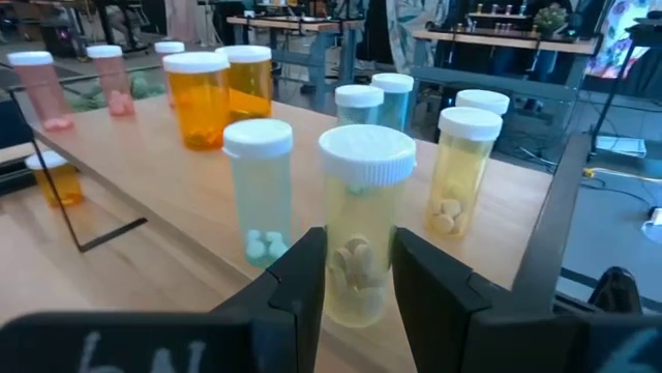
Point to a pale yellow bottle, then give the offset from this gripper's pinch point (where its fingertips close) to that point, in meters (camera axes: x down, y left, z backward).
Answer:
(360, 233), offset (-0.003, 0.002, 0.008)

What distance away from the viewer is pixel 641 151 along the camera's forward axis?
2603 mm

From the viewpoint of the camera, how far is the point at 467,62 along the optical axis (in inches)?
127.89

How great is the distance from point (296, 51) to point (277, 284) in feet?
12.727

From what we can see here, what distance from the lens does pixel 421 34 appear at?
3028 mm

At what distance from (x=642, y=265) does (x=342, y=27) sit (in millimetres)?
3263

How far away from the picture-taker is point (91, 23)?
560.1 cm

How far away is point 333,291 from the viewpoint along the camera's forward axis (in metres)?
0.113

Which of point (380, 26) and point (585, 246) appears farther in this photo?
point (380, 26)

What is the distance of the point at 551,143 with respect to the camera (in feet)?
9.588

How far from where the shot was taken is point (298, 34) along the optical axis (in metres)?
3.482

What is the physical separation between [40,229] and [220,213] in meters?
0.369

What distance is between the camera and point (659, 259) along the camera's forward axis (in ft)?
5.058

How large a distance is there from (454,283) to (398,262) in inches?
1.16

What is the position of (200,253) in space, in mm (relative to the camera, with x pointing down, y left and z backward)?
(36, 67, -172)

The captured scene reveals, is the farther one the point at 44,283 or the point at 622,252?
the point at 622,252

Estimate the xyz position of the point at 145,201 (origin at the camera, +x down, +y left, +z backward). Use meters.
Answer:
(0.011, 0.110, -0.198)

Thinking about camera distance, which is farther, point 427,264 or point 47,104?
point 47,104

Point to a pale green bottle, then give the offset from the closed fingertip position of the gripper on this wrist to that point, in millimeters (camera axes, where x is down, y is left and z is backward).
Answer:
[259, 192], offset (-15, 40, -27)
